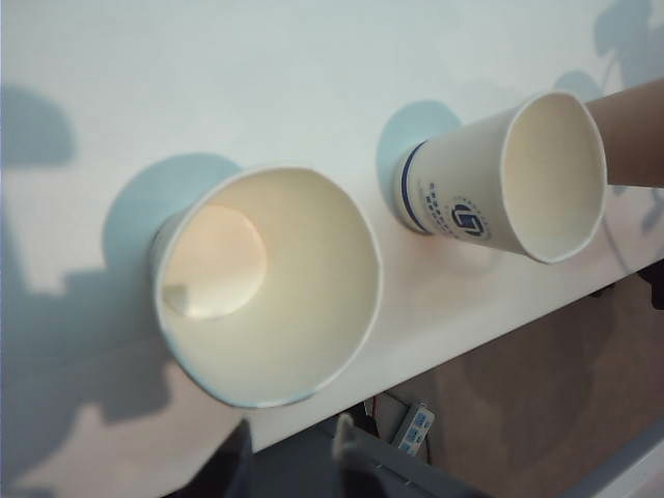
Wider than 0.16 m? I mean the white cup seen at (541, 156).
=> No.
